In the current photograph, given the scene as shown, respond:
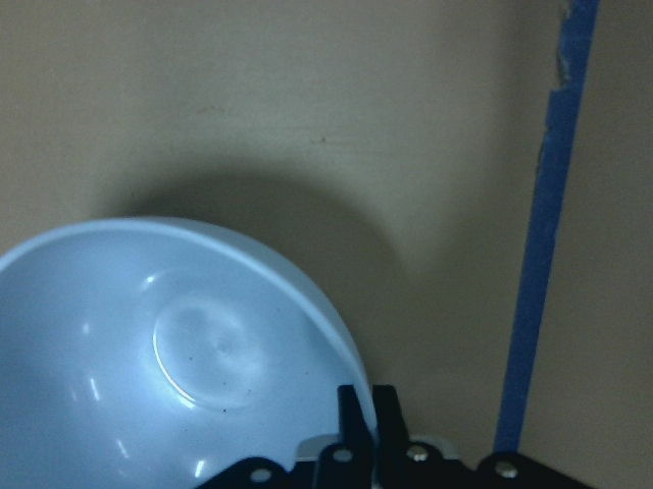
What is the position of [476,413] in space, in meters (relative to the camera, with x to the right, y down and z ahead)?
(0.061, 0.069, 0.196)

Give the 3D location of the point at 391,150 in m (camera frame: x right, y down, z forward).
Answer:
(0.022, -0.034, 0.168)

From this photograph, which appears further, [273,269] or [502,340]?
[502,340]

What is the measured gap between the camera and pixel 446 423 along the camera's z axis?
0.653 ft

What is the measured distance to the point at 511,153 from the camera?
0.16 metres

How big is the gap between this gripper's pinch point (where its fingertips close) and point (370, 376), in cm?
3.7

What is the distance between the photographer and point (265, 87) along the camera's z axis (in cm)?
16.6

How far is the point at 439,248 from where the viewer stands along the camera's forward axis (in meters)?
0.18

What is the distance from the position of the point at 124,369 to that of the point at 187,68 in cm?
12.1

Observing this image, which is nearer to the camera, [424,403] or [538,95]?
[538,95]

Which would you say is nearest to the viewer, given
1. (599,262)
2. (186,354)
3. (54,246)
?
(54,246)

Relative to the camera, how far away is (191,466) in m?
0.20

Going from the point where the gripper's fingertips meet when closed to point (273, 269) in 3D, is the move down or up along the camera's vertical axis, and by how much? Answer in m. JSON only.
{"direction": "up", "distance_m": 0.050}

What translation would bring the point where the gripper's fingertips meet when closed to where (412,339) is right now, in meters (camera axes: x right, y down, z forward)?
(0.021, -0.020, 0.029)

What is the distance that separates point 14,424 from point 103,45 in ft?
0.46

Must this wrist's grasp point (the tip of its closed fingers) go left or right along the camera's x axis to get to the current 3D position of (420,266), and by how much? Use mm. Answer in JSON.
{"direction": "right", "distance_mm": 22}

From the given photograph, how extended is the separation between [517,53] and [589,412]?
0.464 feet

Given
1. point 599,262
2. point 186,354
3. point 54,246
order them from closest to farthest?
point 54,246 → point 599,262 → point 186,354

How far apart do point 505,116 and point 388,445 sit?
11.2cm

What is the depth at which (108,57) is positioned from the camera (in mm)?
169

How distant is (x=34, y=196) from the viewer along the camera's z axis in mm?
189

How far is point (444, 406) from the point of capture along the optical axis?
19.7 cm

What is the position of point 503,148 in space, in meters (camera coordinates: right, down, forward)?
(0.060, -0.034, 0.163)

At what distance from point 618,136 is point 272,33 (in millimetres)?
121

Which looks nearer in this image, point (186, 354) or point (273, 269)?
point (273, 269)

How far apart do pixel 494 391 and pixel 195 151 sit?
0.496ft

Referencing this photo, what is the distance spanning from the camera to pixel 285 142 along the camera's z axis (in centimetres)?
17.1
